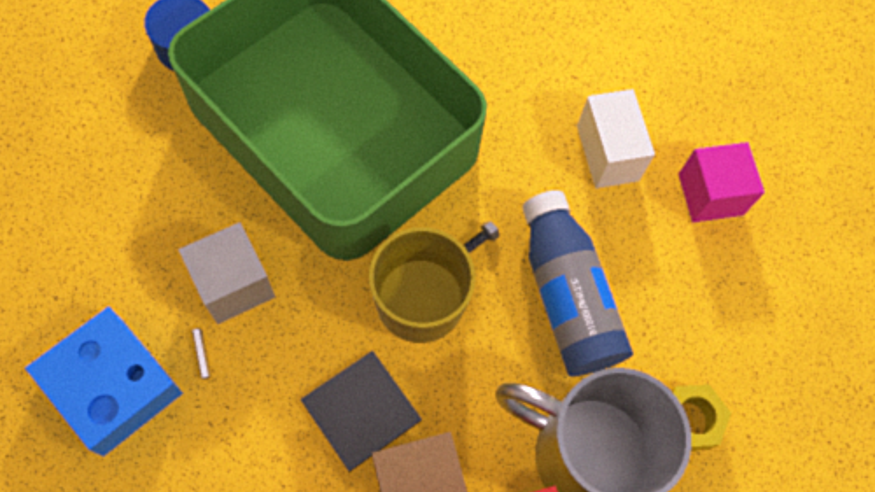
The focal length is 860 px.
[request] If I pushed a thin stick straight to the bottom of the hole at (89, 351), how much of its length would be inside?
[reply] 0.4 centimetres
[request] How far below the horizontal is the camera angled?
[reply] 68°
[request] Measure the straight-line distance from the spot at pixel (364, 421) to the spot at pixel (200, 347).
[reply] 11.5 centimetres
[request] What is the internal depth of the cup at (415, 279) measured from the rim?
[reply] 4.4 centimetres
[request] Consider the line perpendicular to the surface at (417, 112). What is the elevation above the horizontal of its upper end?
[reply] 90°
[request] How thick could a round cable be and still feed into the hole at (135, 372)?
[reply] 1.0 centimetres
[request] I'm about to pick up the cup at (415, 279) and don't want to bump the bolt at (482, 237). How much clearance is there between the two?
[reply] 1.1 centimetres
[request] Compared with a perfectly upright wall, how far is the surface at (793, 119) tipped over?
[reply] 90°
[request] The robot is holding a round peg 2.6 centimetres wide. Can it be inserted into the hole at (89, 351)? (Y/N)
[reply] N
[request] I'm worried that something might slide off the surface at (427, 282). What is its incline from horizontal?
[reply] 0°
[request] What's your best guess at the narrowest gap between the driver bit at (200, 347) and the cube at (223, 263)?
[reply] 1.0 centimetres
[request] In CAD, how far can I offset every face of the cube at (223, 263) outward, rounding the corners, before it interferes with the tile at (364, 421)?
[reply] 6.8 centimetres
